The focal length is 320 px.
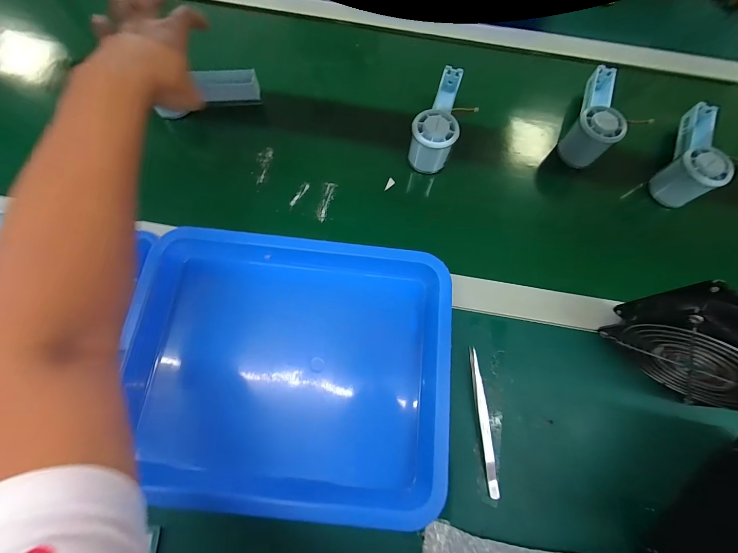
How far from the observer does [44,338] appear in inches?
7.50

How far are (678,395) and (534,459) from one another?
17.4 centimetres

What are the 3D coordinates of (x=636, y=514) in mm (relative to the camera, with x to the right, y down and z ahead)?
(269, 239, 322)

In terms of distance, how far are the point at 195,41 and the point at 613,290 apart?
97.3cm

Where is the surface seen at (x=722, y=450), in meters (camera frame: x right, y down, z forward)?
(0.376, 0.185, 0.340)

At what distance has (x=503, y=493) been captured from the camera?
1.038 feet

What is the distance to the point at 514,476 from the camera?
0.324 m

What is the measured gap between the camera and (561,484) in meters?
0.330

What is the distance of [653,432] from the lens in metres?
0.355

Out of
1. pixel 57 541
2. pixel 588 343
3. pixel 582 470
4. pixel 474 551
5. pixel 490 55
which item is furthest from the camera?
pixel 490 55

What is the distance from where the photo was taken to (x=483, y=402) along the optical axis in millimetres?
332

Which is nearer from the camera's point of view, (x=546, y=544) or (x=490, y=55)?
(x=546, y=544)

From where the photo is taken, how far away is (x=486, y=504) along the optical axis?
1.023 feet

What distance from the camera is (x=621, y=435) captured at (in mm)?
355

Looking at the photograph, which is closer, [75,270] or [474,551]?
[75,270]

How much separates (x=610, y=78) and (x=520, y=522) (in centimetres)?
58.0

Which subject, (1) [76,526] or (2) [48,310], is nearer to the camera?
(1) [76,526]

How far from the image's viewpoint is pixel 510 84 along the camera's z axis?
73.3cm

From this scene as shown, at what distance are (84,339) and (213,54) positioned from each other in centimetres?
75.3

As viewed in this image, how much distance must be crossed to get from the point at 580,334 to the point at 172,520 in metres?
0.469

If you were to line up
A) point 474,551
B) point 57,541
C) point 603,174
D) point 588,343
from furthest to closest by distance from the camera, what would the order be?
point 603,174 > point 588,343 > point 474,551 > point 57,541

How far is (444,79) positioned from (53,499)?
21.96 inches

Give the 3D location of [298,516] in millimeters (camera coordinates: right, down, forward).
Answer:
(-63, 217, 289)
